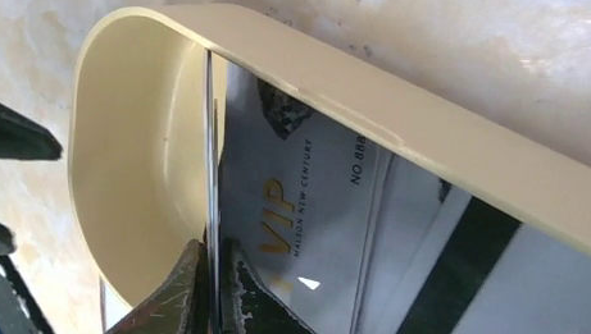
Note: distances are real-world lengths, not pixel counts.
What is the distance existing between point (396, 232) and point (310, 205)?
25 mm

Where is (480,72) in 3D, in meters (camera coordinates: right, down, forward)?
(0.044, -0.023, 0.139)

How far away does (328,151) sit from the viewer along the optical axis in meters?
0.15

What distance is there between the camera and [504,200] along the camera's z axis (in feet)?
0.32

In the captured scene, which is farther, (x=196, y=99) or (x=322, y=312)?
(x=196, y=99)

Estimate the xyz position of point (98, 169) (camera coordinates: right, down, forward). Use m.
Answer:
(-0.069, 0.001, 0.188)

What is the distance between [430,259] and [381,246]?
1.3cm

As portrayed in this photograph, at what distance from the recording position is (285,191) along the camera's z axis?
0.17m

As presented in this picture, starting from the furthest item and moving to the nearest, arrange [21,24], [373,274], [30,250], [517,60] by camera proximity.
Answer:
[30,250], [21,24], [373,274], [517,60]

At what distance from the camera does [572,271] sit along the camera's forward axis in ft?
0.43

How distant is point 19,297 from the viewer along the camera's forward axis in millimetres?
350

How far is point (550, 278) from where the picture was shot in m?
0.13

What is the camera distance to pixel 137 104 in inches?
7.56

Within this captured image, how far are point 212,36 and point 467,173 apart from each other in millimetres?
67

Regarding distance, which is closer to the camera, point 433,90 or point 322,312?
point 433,90

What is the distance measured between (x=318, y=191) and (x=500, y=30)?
6.2cm

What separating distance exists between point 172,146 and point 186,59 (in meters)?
0.04

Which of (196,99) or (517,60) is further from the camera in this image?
(196,99)

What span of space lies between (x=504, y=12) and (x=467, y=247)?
5.7 centimetres

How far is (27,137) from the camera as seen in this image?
0.17 meters

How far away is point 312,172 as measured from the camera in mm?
159

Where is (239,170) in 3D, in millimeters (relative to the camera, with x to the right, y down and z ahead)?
(-18, 1, 176)

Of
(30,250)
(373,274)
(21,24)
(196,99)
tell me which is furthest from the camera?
(30,250)
